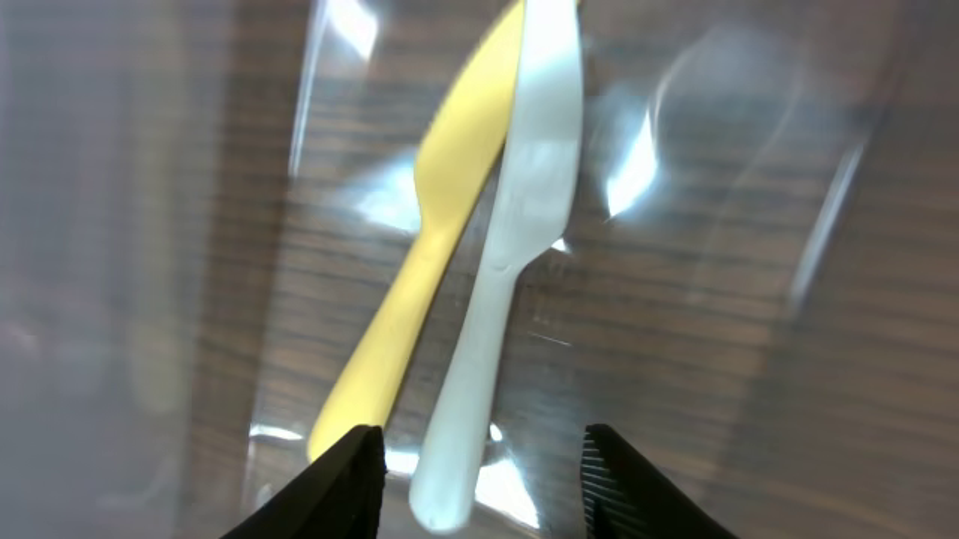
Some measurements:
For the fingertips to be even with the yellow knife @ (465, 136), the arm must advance 7.4 centimetres.
